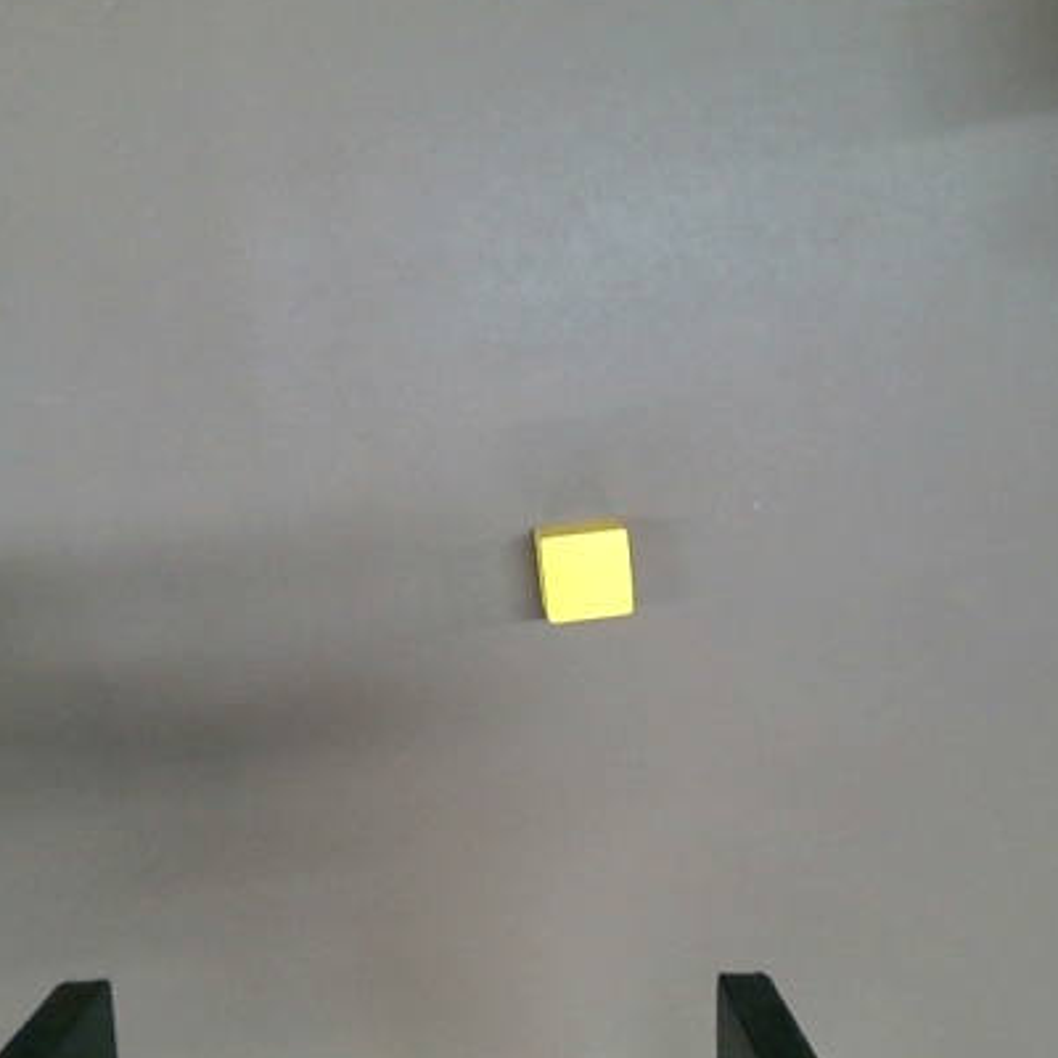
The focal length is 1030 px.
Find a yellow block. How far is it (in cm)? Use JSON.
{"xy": [585, 575], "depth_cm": 58.0}
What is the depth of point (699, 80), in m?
0.56
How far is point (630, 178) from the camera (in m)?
0.57
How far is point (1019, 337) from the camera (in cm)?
59.4
